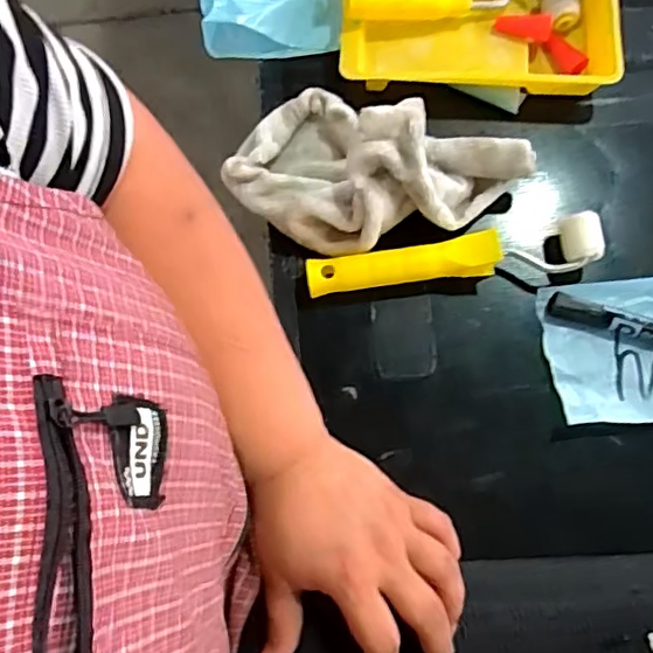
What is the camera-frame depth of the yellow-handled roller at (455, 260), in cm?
45.0
